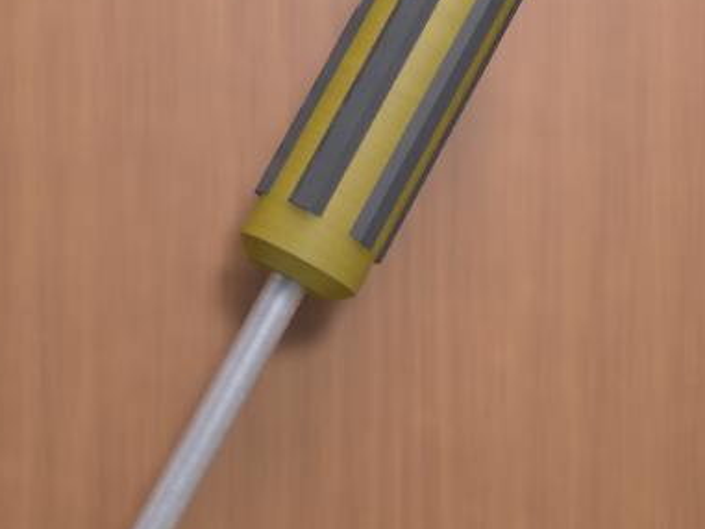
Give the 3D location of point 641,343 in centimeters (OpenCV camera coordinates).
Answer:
(5.5, 1.5, 18.1)

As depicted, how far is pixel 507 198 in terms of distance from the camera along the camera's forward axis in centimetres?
17.8

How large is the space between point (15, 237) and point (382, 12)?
0.235 ft

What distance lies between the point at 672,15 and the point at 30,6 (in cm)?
11.7

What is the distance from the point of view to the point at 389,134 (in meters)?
0.15

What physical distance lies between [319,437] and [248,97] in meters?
0.06

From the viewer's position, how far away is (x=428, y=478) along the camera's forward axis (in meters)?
0.17

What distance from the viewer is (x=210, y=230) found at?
16.9cm

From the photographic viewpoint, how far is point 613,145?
0.18 meters

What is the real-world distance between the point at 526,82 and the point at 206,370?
0.259 feet

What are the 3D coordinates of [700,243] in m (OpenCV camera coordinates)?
(0.067, -0.004, 0.184)

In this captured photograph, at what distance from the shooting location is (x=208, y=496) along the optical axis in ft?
0.55

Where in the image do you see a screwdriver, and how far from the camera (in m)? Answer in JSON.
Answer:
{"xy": [335, 195], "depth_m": 0.150}

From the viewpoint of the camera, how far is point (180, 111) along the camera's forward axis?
0.17 metres

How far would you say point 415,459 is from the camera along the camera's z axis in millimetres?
173
